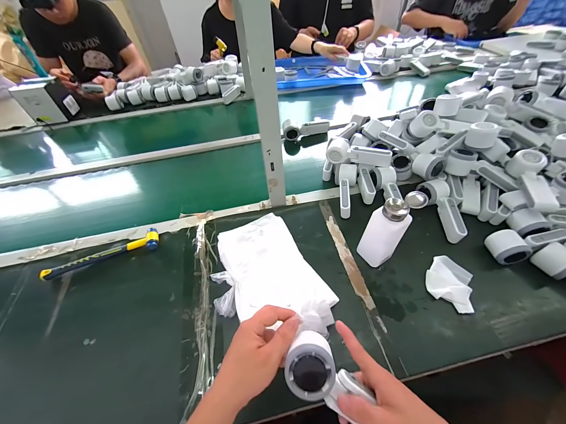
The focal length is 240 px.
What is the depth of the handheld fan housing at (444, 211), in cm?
57.6
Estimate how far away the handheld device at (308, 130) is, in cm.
82.9
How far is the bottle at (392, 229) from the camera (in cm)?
46.9
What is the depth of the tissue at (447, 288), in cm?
48.0
